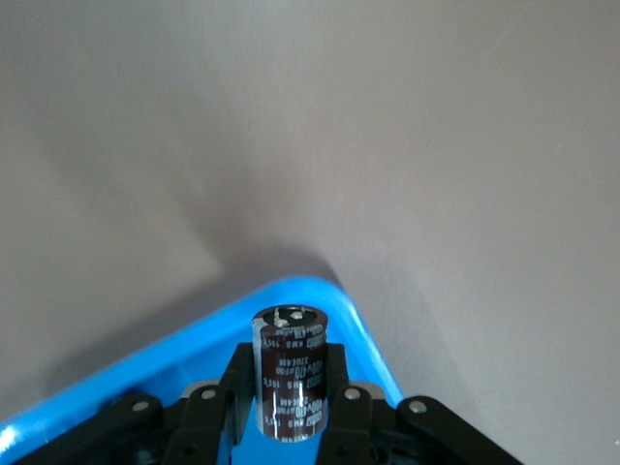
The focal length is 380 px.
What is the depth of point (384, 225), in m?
0.24
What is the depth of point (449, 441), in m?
0.10
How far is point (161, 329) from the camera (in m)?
0.25
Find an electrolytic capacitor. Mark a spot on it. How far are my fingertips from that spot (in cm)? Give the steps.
Where the fingertips would meet: at (289, 378), depth ≈ 16.4 cm
Electrolytic capacitor: at (290, 372), depth ≈ 14.0 cm
Forward = object depth - fingertip depth = 14.0 - 16.4 = -2.4 cm
Right of the fingertips ≈ 0.2 cm
Down from the fingertips ≈ -1.2 cm
Distance = √(forward² + right² + down²) = √((-2.4)² + 0.2² + (-1.2)²) = 2.7 cm
